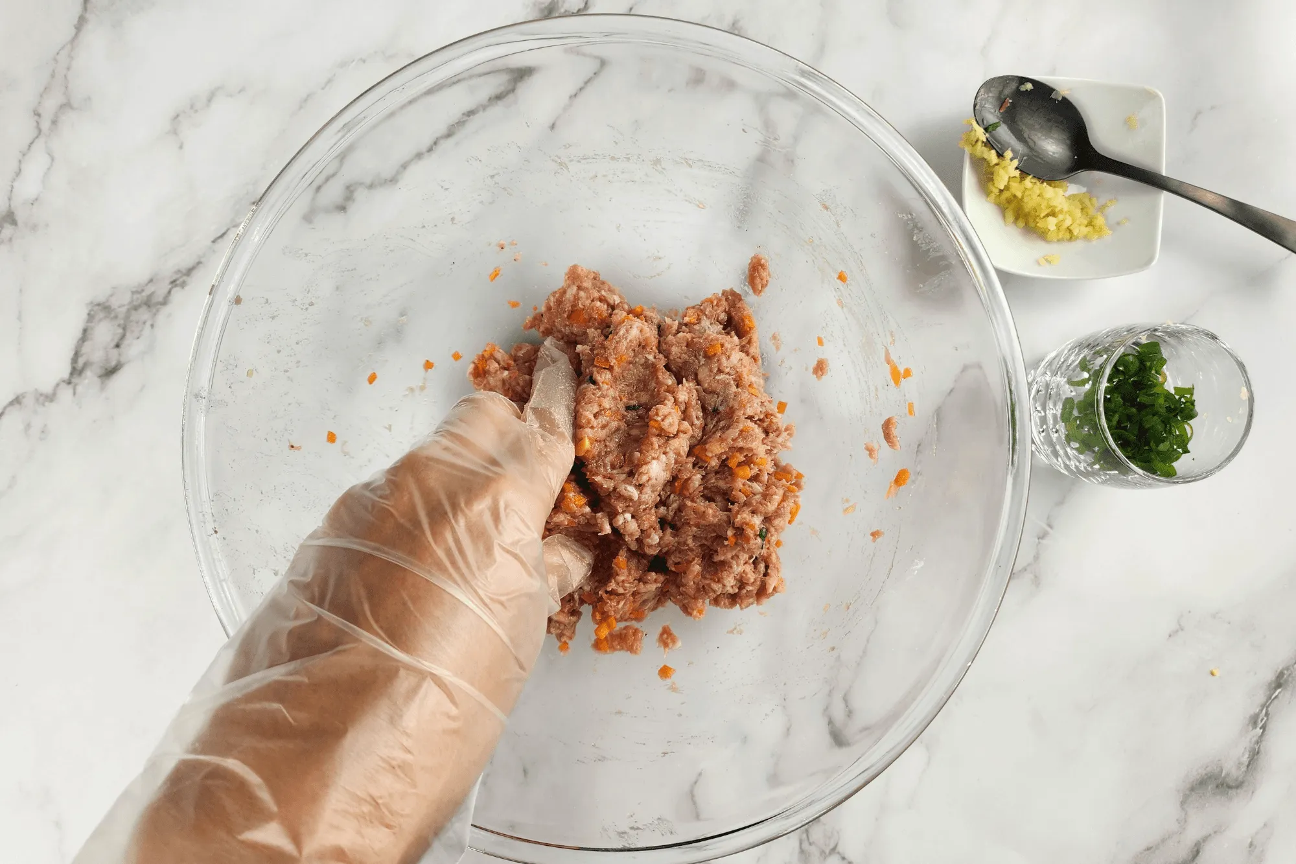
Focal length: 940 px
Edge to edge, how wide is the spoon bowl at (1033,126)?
approx. 1.1 inches

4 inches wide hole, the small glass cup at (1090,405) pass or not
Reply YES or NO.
YES

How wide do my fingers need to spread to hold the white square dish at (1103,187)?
approx. 3.1 inches

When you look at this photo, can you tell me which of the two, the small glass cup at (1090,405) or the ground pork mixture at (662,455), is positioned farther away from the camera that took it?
the small glass cup

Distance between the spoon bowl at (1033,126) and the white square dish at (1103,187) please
approx. 1.4 inches

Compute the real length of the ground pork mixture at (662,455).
approx. 4.4 inches

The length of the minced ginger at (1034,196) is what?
approx. 2.5 inches

